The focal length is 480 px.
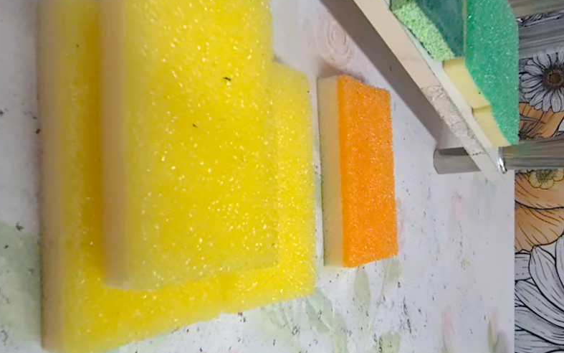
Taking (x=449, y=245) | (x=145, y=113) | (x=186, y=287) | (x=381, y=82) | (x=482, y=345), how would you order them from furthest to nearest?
(x=482, y=345)
(x=449, y=245)
(x=381, y=82)
(x=186, y=287)
(x=145, y=113)

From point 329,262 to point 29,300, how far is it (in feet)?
0.589

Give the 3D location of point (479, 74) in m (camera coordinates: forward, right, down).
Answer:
(0.335, 0.142, -0.069)

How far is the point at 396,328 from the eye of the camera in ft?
1.289

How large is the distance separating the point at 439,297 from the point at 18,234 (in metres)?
0.405

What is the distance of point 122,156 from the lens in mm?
159

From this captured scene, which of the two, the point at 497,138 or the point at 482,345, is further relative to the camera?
the point at 482,345

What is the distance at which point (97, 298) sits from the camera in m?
0.165

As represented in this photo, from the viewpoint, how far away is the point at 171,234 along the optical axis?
0.163 metres

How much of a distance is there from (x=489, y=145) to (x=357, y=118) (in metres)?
0.159

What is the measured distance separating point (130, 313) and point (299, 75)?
146 millimetres

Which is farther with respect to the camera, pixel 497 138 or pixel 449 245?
pixel 449 245

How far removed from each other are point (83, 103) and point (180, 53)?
1.40 inches

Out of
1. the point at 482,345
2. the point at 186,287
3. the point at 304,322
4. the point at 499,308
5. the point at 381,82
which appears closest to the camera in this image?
the point at 186,287

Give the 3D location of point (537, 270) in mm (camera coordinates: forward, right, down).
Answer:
(788, 435, 149)

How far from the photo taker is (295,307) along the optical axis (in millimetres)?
285

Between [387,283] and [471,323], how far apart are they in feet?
0.763

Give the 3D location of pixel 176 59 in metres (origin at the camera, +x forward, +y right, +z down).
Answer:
(0.170, -0.036, -0.038)

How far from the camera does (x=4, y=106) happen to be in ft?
0.550

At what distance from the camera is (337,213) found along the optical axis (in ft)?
0.997

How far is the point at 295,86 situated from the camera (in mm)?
260

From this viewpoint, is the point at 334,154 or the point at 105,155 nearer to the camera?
the point at 105,155

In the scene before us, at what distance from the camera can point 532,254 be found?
0.799 meters
